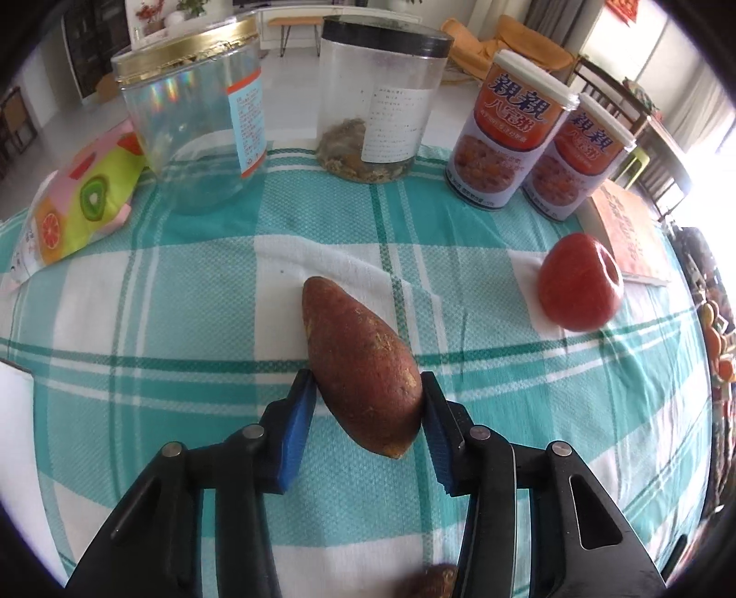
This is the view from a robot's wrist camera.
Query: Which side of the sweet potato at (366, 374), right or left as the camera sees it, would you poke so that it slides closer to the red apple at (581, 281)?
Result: left
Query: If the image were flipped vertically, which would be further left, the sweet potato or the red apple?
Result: the sweet potato
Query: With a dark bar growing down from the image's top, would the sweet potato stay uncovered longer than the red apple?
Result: yes
